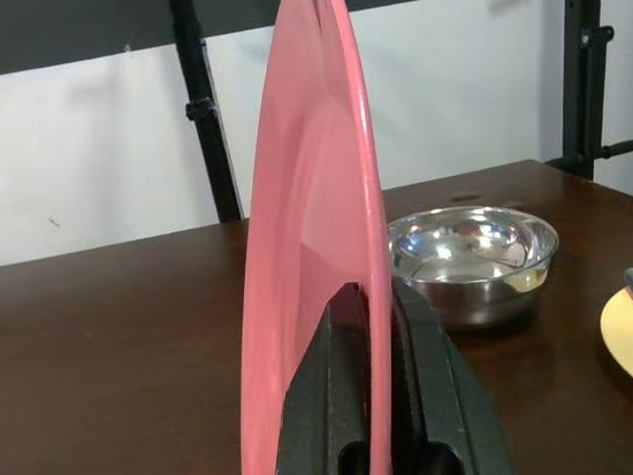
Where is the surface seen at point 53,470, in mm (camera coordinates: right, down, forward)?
(-183, 163, 327)

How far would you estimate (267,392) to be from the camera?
208 mm

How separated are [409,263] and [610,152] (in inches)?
34.87

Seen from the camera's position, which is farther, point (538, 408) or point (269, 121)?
point (538, 408)

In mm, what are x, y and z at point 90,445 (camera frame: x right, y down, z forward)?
(-166, 153, 343)

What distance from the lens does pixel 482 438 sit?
0.215 ft

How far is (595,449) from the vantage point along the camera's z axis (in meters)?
0.27

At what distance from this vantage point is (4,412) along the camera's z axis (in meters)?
0.40

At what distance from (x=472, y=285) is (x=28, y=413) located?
1.249 feet

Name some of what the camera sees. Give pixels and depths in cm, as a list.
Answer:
- steel bowl (472, 258): 42.5 cm
- pink plate (306, 253): 17.8 cm

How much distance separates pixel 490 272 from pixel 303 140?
0.943 ft

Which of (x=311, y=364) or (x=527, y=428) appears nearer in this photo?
(x=311, y=364)

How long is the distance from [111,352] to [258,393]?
308 millimetres

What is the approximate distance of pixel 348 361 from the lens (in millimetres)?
76

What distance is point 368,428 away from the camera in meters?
0.07

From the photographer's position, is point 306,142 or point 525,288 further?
point 525,288

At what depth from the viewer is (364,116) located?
0.08m

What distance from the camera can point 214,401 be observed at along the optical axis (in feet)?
1.19
